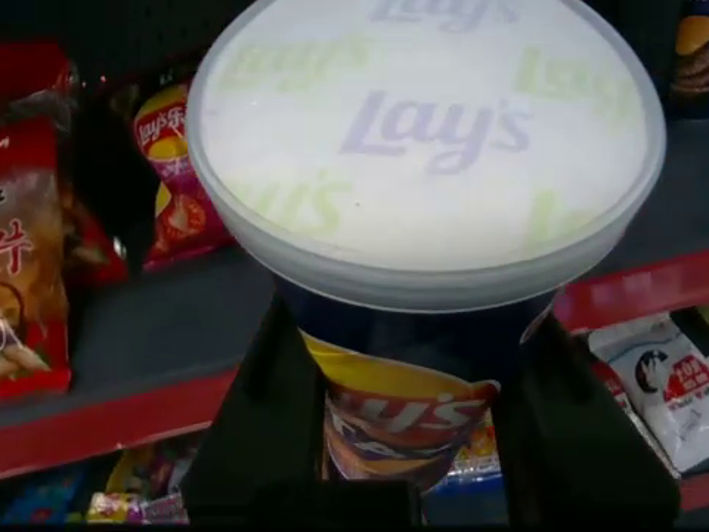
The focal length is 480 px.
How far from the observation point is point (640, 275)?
0.345 metres

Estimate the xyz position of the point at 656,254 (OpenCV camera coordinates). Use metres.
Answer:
(0.222, -0.008, 0.349)

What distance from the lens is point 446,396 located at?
78 mm

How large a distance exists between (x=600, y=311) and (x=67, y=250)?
1.664 feet

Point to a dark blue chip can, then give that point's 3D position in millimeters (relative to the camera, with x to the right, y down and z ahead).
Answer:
(401, 399), at (8, 22, 79)

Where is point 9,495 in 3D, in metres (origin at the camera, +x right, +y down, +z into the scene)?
(-0.583, 0.389, 0.812)

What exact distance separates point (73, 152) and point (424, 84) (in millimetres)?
564

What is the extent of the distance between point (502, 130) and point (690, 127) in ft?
1.769

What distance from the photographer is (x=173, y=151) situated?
464 mm

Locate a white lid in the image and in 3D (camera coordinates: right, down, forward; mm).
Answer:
[426,141], at (9, -16, 61)

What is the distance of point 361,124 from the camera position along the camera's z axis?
0.063 metres

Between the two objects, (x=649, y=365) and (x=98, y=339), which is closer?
(x=98, y=339)

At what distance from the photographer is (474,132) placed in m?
0.061

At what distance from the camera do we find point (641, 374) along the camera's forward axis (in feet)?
2.207

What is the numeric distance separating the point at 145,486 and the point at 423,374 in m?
0.842

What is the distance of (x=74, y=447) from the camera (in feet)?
1.238

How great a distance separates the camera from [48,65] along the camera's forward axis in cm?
51.5

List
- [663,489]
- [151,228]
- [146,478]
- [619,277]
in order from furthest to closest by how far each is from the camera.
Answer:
[146,478]
[151,228]
[619,277]
[663,489]

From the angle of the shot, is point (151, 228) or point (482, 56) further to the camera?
point (151, 228)
